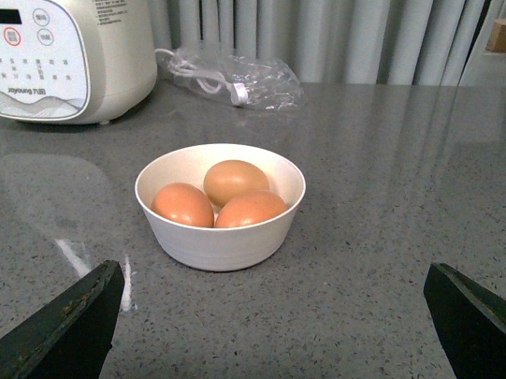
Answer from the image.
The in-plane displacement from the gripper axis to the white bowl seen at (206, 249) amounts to 27 millimeters to the left and 76 millimeters down.
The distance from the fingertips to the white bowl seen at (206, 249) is 131 millimeters.
